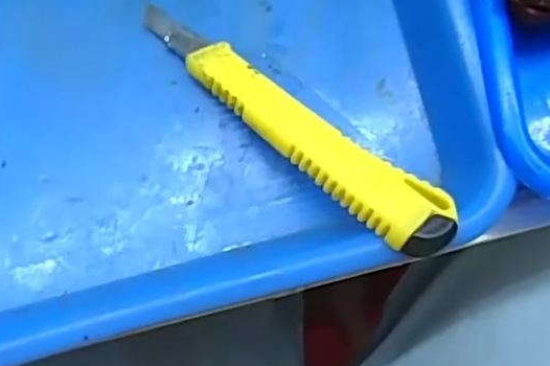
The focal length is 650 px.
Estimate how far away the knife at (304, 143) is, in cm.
23.0
